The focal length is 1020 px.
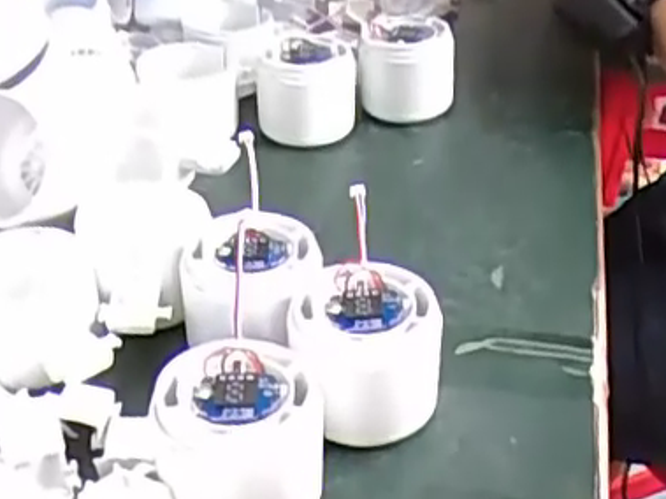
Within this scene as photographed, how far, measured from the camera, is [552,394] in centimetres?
42.7

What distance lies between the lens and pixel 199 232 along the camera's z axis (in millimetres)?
441

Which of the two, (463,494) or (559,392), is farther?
(559,392)

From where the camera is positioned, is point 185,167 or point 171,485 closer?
point 171,485

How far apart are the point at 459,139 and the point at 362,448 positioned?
270 mm

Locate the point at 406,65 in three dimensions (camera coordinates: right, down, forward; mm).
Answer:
(45, -113, 630)

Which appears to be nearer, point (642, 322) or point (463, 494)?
point (463, 494)

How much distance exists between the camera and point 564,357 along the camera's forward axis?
0.45 m

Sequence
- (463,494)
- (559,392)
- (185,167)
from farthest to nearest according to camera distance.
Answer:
1. (185,167)
2. (559,392)
3. (463,494)

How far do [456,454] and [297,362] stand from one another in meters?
0.08

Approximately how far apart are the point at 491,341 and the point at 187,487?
170 mm

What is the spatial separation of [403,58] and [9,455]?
0.36 m

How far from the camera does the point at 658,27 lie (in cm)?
67.2

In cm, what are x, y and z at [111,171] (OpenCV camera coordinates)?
(-10.8, -3.8, 49.9)

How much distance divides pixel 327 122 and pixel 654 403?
0.34m

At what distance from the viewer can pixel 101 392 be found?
0.40 m

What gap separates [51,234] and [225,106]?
0.654ft

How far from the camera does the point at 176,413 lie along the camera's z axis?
0.34m

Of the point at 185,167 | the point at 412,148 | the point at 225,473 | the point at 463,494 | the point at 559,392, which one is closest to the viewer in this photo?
the point at 225,473

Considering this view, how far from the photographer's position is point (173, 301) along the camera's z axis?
0.44 metres

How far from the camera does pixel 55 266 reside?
1.420 feet

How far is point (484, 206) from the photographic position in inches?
21.68

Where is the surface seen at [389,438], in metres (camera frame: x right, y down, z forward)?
(0.022, 0.073, 0.395)
